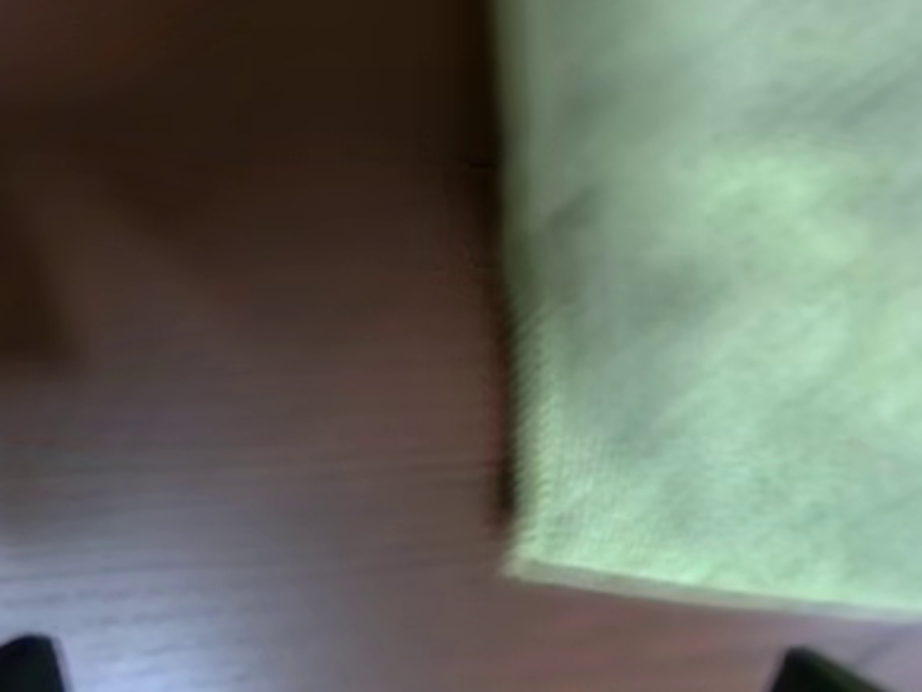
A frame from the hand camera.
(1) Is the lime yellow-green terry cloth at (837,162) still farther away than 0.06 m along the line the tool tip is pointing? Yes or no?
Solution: Yes
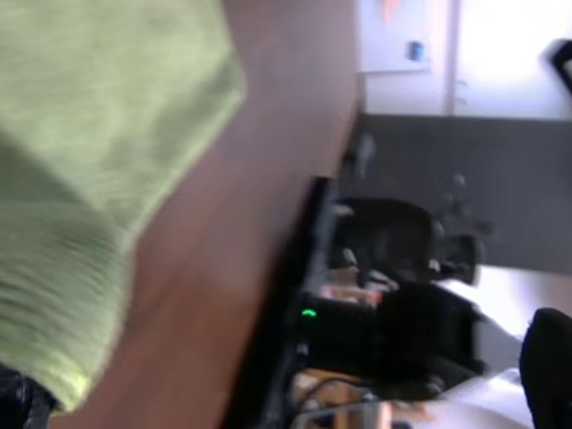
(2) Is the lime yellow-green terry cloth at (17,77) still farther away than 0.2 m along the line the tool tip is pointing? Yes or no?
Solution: No
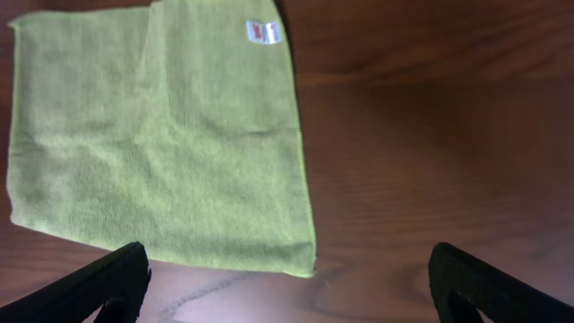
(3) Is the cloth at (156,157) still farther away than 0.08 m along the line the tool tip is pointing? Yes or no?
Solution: Yes
